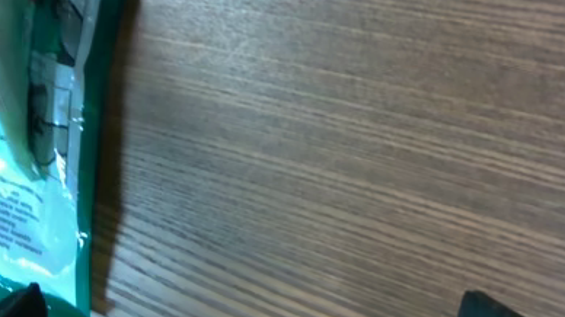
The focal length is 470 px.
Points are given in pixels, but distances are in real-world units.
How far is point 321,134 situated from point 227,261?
0.207 feet

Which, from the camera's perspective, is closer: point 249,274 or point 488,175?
point 488,175

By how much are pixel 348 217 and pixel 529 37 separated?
0.256ft

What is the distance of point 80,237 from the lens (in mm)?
191

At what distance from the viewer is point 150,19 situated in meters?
0.18

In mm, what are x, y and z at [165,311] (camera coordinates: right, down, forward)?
(-50, 65, 200)

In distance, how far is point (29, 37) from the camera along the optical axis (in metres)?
0.17

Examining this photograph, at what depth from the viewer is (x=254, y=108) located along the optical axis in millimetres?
170

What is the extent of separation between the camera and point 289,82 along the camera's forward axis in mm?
164

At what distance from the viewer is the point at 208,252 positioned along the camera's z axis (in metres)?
0.19

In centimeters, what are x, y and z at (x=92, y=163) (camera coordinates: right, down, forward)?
(-7.7, 0.2, 18.7)

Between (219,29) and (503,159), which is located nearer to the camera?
(503,159)

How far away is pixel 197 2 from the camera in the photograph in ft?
0.56

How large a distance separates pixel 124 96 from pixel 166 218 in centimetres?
5.3

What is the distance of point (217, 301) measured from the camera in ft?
0.62

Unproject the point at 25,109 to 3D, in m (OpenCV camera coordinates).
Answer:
(-0.100, -0.019, 0.176)

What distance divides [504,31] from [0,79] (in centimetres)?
16.9

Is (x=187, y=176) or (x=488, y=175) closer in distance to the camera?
(x=488, y=175)

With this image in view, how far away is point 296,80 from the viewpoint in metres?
0.16

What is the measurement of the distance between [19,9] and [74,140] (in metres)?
0.05

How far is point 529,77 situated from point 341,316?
10.0 centimetres
